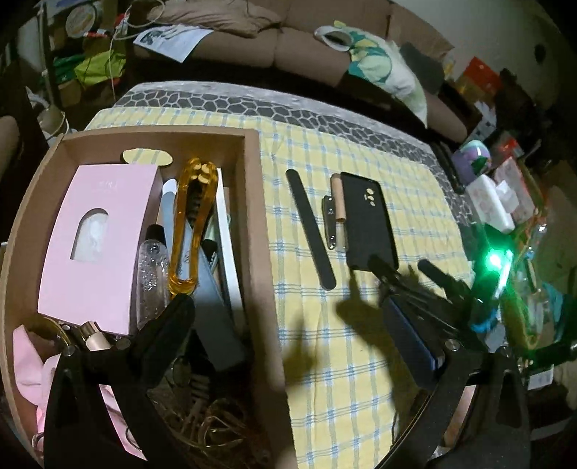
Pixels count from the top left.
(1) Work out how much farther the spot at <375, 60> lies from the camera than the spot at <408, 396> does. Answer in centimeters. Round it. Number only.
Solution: 44
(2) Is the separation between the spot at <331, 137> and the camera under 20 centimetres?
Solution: No
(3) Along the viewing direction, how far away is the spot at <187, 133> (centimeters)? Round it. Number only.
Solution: 18
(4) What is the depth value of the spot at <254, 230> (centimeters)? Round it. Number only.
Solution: 15
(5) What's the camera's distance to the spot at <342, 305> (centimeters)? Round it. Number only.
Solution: 24
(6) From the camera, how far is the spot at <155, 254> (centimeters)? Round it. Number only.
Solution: 16
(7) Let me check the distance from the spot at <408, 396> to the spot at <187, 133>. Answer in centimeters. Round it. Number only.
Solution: 39
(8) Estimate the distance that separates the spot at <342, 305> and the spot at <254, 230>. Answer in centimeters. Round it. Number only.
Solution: 15
